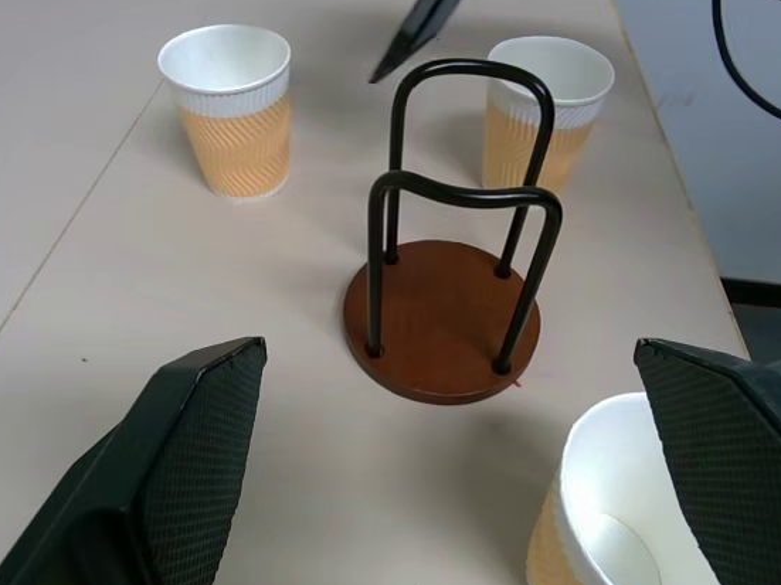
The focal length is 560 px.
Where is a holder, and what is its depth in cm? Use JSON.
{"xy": [445, 296], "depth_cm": 30.4}
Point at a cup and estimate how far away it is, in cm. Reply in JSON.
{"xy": [226, 72], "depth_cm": 33.6}
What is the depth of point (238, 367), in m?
0.090
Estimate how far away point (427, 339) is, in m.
0.286
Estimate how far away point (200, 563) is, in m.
0.073
